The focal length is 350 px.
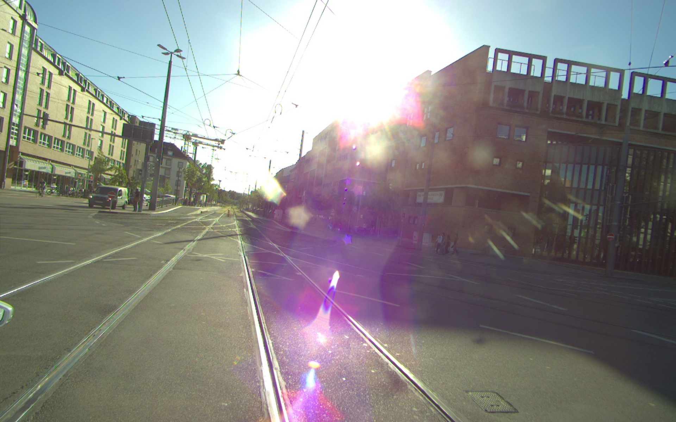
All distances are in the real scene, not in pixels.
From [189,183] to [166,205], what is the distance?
8268mm

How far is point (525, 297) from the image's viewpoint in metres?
9.94

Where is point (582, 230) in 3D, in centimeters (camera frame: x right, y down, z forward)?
(2382, 94, 3409)

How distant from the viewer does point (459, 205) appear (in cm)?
3539

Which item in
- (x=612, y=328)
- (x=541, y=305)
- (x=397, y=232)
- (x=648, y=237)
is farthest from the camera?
(x=397, y=232)

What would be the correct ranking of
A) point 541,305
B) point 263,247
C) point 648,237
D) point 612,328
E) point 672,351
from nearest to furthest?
point 672,351 < point 612,328 < point 541,305 < point 263,247 < point 648,237

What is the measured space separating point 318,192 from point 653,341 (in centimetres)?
6179

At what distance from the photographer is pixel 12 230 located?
9.60 meters

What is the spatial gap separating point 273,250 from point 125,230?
5.85 meters

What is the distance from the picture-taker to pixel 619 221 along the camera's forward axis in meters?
27.6

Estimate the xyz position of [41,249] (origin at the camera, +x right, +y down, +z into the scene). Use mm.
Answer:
(-6486, 609, 7553)

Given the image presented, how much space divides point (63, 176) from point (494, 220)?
66.3 metres

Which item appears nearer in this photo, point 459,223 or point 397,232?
point 459,223

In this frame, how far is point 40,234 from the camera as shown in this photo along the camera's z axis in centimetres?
948

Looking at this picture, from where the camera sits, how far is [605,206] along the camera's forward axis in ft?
110

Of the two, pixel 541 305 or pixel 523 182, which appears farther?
pixel 523 182

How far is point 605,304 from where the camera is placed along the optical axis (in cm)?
1062

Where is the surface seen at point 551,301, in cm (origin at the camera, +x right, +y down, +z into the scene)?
(595, 219, 974)

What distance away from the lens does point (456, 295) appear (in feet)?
28.8

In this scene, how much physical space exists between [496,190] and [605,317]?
95.7ft

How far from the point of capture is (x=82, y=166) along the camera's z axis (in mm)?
62270

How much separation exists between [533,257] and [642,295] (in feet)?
70.6

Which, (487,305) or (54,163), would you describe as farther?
(54,163)
